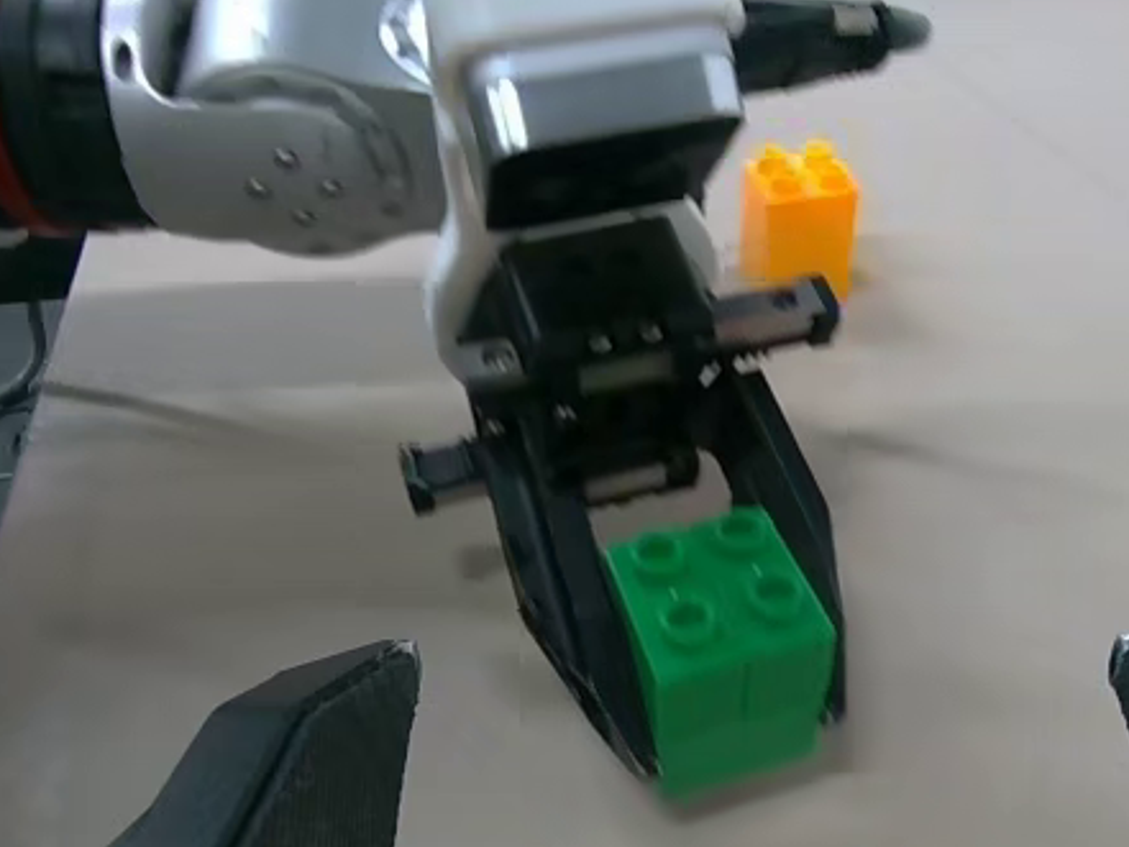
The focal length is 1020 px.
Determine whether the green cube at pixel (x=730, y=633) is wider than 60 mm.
no
